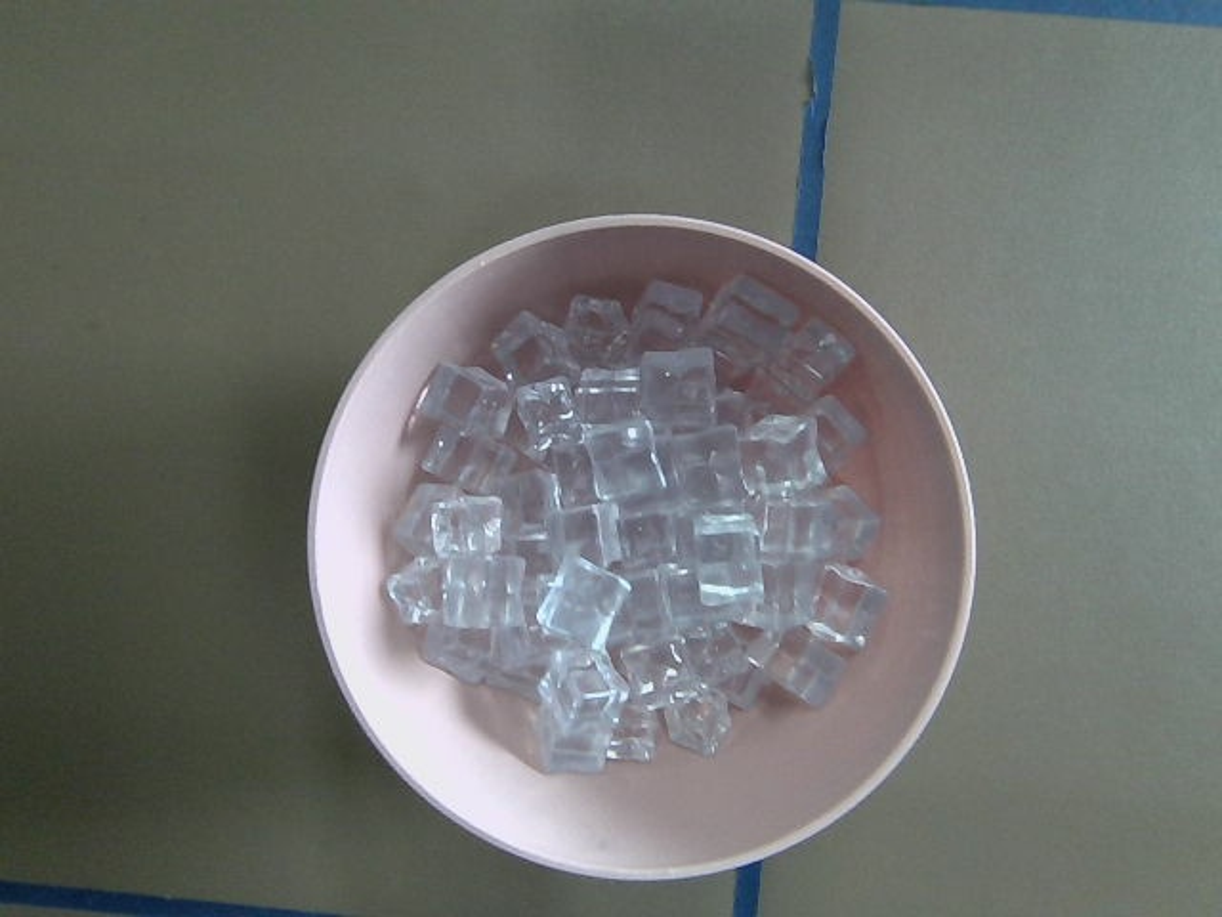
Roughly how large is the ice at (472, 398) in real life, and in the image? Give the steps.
Physical span: about 2.9 cm
Edge pixels: (428, 384), (508, 411)
Span in pixels = sqrt((508 - 428)^2 + (411 - 384)^2) = 84 px
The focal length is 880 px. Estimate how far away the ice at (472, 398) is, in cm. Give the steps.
Distance = focal length * physical span / span in pixels = 880 * 2.9 / 84 = 30.4 cm
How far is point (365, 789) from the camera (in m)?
0.375
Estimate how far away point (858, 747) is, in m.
0.284
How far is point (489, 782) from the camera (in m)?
0.300
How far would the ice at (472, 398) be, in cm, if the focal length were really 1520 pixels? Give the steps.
Distance = focal length * physical span / span in pixels = 1520 * 2.9 / 84 = 52.5 cm
